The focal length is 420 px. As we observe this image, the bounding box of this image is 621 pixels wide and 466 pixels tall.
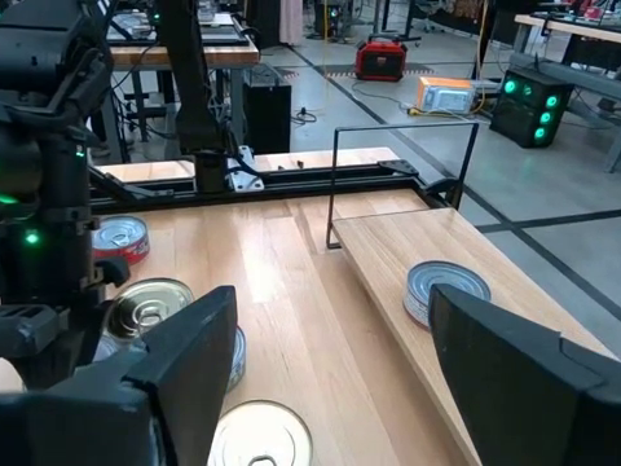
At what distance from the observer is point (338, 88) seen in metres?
4.179

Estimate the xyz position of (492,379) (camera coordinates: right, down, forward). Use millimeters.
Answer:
(34, 27, 80)

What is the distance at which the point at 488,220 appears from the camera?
229.8cm

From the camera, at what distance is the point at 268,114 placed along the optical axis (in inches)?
107.53

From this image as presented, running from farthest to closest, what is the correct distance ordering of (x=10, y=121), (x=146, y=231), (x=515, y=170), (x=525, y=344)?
(x=515, y=170) → (x=146, y=231) → (x=10, y=121) → (x=525, y=344)

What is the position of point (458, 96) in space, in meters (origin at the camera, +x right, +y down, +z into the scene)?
(1.250, -1.158, 3.596)

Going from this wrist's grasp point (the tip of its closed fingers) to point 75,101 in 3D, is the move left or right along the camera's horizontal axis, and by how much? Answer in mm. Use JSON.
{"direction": "left", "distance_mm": 159}

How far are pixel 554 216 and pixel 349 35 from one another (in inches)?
155.58

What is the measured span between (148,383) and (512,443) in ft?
0.205

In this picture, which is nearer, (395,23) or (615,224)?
(615,224)

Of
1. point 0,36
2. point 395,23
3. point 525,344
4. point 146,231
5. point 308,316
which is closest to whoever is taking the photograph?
point 525,344

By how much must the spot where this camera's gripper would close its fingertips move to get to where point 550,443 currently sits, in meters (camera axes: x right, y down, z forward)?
(0.031, 0.014, -0.044)

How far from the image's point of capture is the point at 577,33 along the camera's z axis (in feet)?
9.275

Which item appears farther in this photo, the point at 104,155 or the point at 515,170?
the point at 515,170

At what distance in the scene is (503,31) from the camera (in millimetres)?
3777

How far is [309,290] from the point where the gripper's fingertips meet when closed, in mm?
433

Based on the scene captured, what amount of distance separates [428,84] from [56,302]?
3.692 metres

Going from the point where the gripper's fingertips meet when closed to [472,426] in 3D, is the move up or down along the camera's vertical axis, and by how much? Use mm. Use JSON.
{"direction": "down", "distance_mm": 22}

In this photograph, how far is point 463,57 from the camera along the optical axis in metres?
4.844

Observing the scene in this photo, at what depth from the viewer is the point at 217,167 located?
68.1 cm

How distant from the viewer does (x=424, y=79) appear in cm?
361.3

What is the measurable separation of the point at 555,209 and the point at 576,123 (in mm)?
1777

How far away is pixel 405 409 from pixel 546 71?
3.540m

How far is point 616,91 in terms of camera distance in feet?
9.107

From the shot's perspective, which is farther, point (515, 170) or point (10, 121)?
point (515, 170)

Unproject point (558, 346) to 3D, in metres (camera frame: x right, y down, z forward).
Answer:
(0.042, 0.019, 0.072)

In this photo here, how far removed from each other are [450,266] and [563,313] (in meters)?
0.130
